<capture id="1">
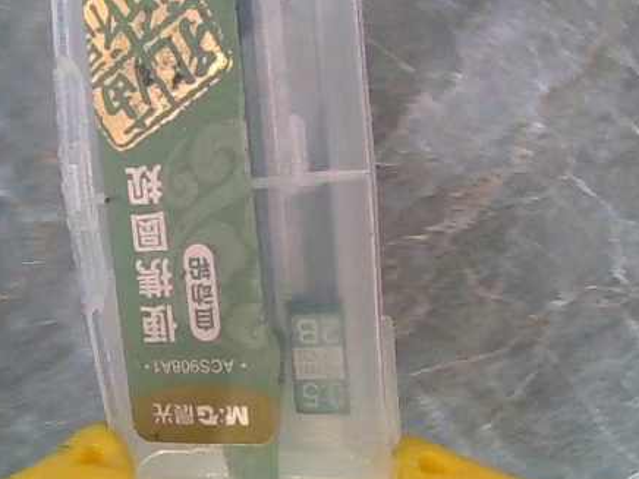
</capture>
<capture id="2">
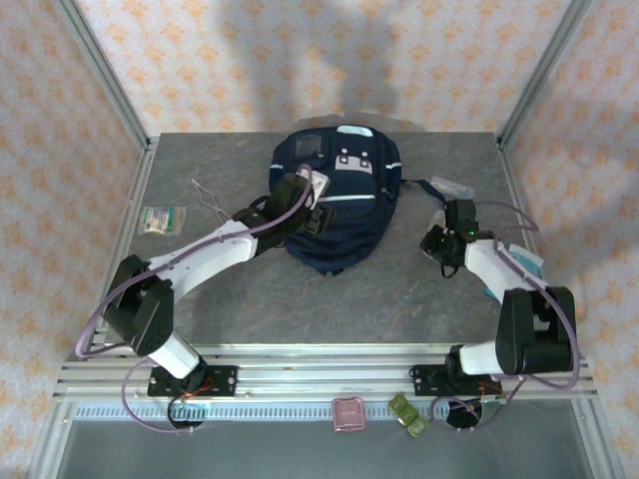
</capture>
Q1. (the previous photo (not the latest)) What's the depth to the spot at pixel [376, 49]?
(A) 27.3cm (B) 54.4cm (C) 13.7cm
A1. (C)

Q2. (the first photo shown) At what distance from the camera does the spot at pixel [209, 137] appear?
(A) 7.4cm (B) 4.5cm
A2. (A)

